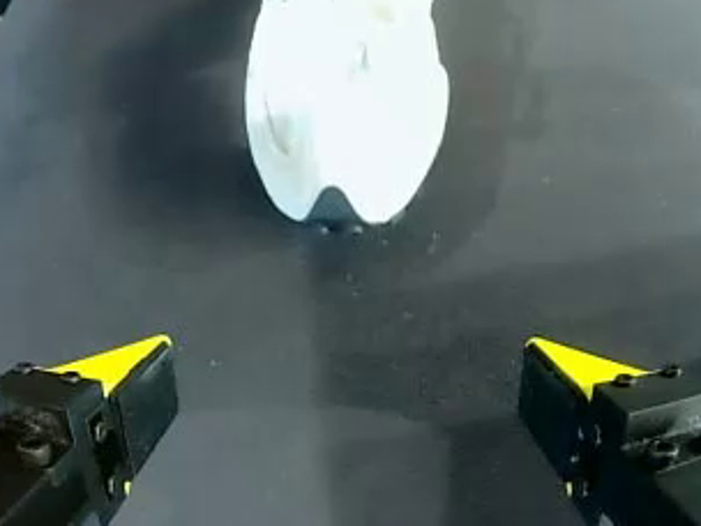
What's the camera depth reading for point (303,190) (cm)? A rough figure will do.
21 cm.
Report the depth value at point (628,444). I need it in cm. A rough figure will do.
7 cm.
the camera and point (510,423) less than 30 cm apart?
Yes.
